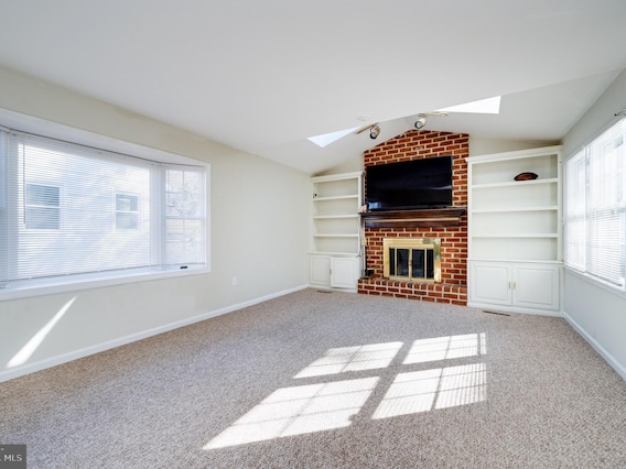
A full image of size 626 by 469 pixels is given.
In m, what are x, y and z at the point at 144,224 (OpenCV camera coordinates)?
(-1.95, -0.12, 3.33)

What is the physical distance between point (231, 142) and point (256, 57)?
200cm

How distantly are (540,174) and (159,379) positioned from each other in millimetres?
5276

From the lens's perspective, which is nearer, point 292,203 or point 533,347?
point 533,347

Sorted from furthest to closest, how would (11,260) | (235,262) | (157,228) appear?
(235,262), (157,228), (11,260)

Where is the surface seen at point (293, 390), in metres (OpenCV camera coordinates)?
(-0.14, 1.10, 2.07)

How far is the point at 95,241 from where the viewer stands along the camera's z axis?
9.41 ft

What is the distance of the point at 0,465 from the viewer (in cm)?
139

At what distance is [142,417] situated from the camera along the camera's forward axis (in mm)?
1732

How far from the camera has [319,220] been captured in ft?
20.1

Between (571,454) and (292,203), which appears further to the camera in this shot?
(292,203)

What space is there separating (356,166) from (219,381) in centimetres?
452

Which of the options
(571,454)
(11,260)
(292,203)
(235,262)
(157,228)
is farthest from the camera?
(292,203)

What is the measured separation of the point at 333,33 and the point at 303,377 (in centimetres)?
238

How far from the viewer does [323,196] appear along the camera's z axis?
6.12 meters

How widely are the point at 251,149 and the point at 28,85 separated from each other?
244 centimetres

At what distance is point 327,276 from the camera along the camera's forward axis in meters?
5.71

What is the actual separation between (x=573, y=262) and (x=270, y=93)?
3934 millimetres

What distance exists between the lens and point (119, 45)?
73.2 inches

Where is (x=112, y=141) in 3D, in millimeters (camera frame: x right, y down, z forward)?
(-1926, -893, 2756)

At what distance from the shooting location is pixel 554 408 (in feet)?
6.17

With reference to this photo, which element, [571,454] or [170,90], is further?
[170,90]

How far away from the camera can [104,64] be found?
2073mm
